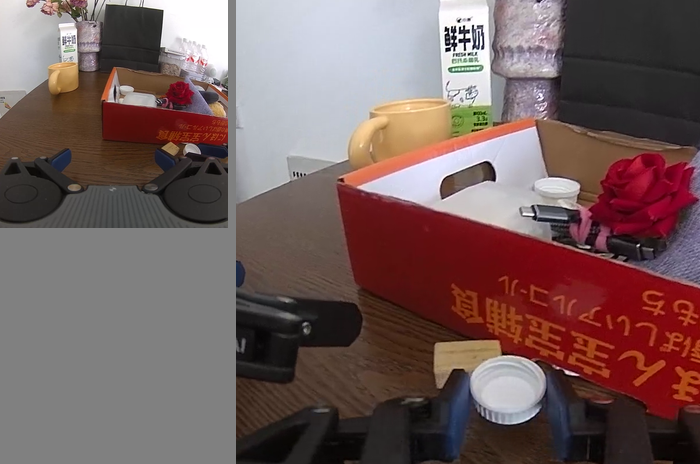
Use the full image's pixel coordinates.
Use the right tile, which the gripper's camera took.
How far back from the lens is the small wooden block at (x=465, y=355)? (Unit: m) Answer in JSON.
=> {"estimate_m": 0.192}
Is the red cardboard box at (x=652, y=318) in front of the point at (x=326, y=139), as seen from the camera? Answer in JSON.
=> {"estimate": true}
what depth is the point at (x=611, y=343) at
(Unit: m) Answer in JSON.
=> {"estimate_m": 0.159}
